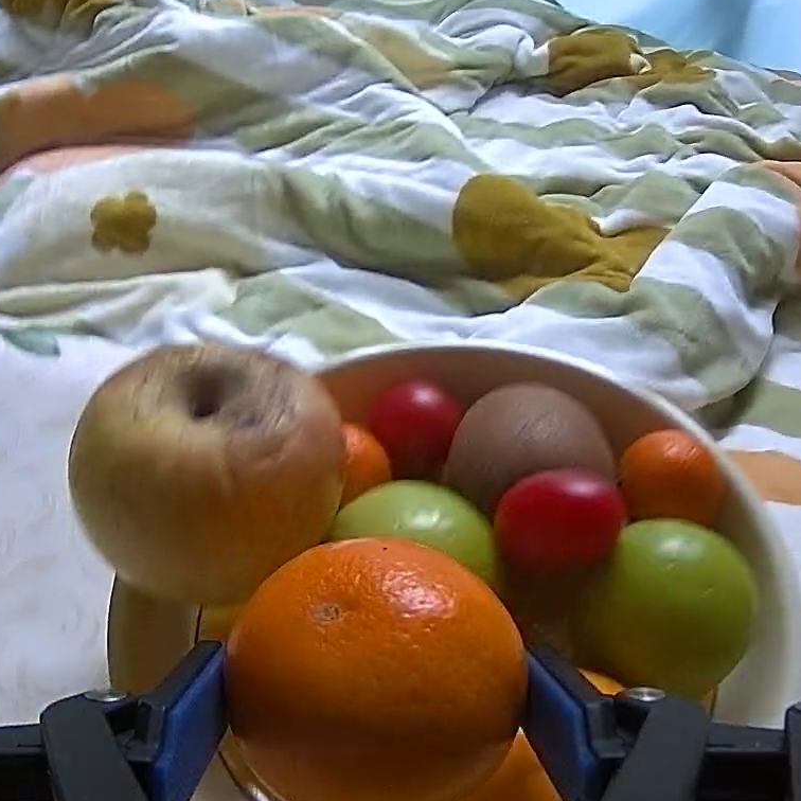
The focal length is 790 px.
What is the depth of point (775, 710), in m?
0.18
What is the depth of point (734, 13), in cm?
106.1
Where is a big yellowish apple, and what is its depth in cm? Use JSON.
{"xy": [205, 466], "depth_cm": 17.5}
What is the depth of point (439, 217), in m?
0.62
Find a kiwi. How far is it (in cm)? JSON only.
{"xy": [527, 445], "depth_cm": 22.9}
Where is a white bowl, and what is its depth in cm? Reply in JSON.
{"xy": [770, 562], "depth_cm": 20.9}
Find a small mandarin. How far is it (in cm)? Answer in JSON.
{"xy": [670, 477], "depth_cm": 22.1}
